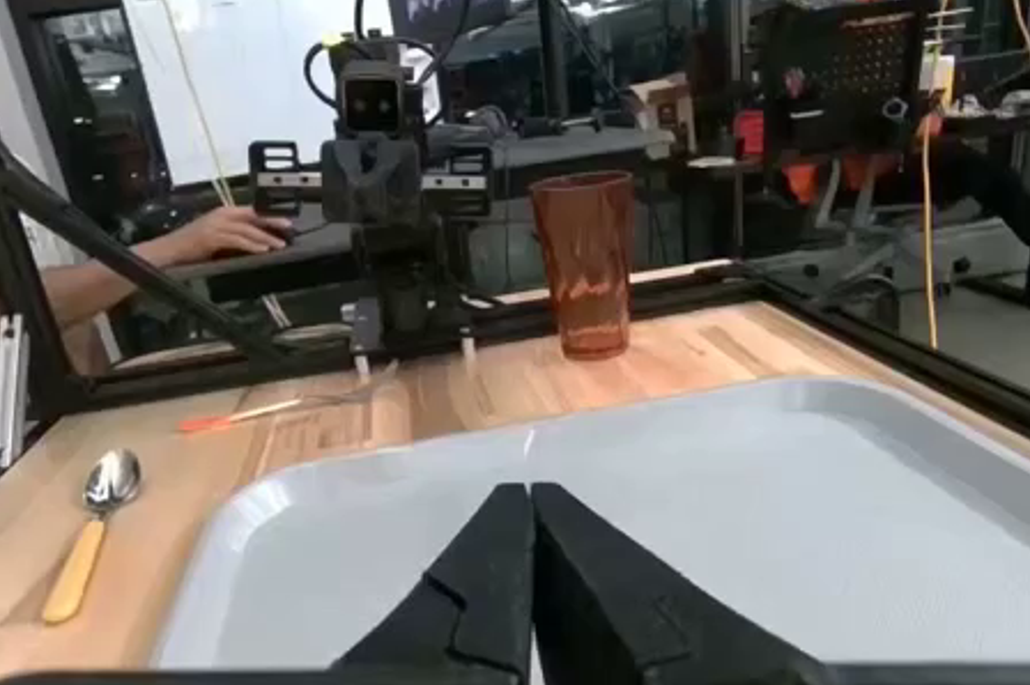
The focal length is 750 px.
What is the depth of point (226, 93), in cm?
279.1
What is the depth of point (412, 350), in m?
0.739
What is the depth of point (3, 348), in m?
0.686
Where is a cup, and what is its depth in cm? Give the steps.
Location: (585, 201)
Edge pixels: (545, 272), (625, 262)
Size in the image = √((625 − 545)² + (272 − 262)²) = 81 px
Physical size ≈ 7.0 cm
Distance = focal length × physical size ÷ size in the image = 750 × 7.0 ÷ 81 = 64.8 cm
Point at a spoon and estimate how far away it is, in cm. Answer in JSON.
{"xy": [116, 476], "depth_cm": 54.6}
